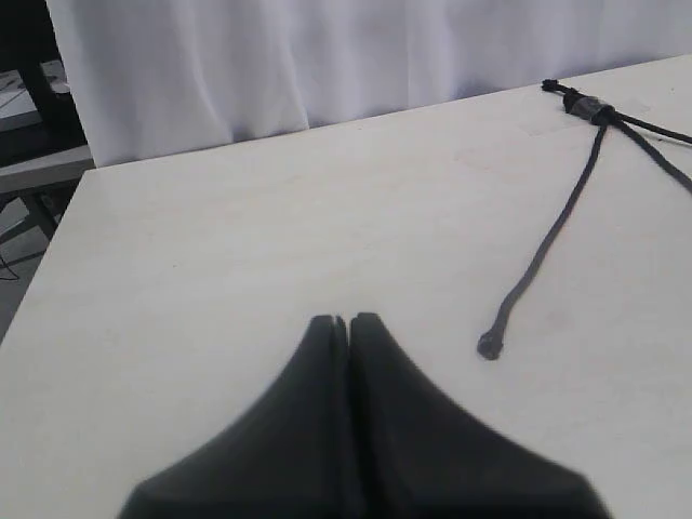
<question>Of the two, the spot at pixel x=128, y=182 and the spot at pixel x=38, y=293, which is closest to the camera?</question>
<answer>spot at pixel x=38, y=293</answer>
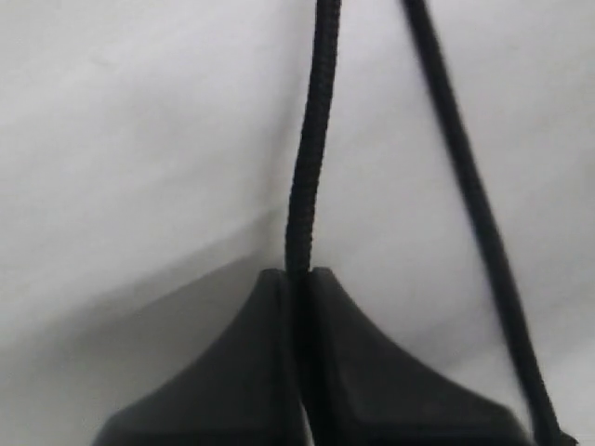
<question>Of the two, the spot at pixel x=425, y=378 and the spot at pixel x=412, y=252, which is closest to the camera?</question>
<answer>spot at pixel x=425, y=378</answer>
